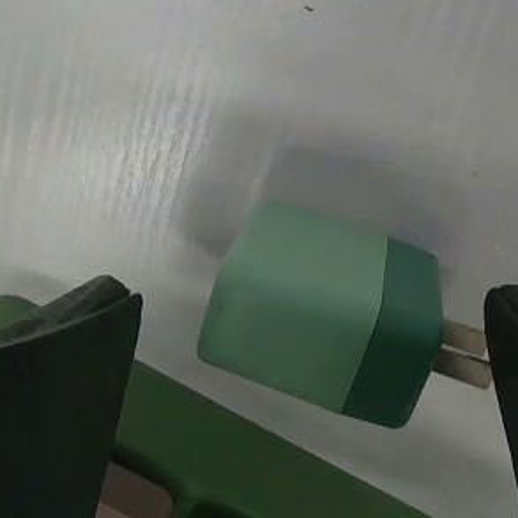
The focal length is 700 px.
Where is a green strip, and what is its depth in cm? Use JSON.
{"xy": [393, 373], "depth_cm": 13.5}
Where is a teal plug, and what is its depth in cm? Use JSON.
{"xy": [327, 304], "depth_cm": 13.3}
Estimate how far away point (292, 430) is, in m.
0.19
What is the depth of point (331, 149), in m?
0.16
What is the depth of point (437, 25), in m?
0.15
